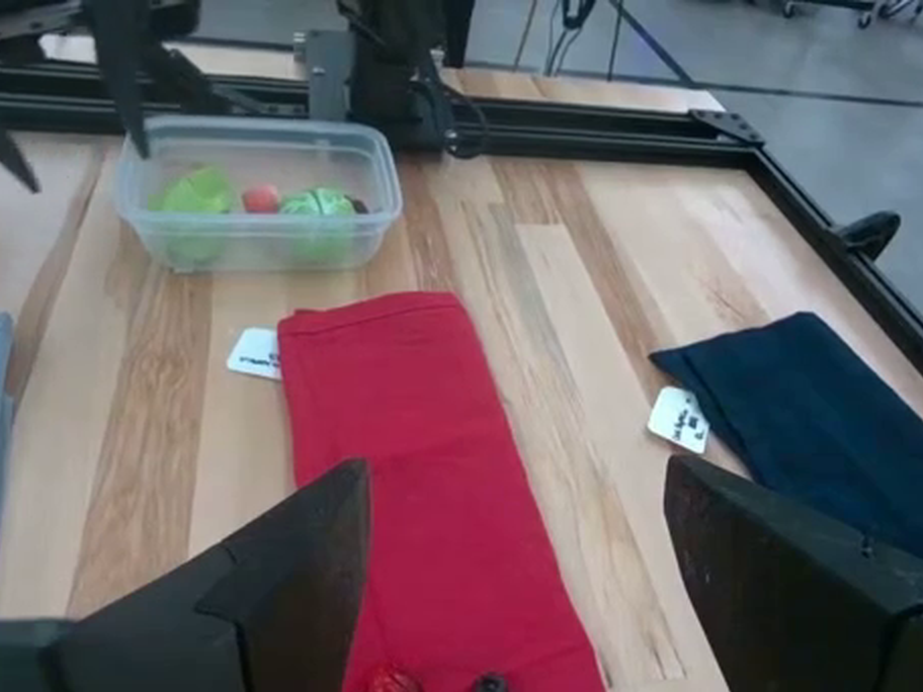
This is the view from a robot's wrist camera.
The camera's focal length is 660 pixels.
Can you tell me which way the gripper should slide sideways to avoid the red cloth seen at (389, 387)? Return JSON.
Answer: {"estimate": "right"}
Is the claw hovering to the left of the red fruit seen at (260, 199)? Return JSON.
Answer: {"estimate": false}
If the robot picked up the red fruit seen at (260, 199) and carried it over to the red cloth seen at (389, 387), would it move up or down in the image? Return JSON.
Answer: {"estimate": "down"}
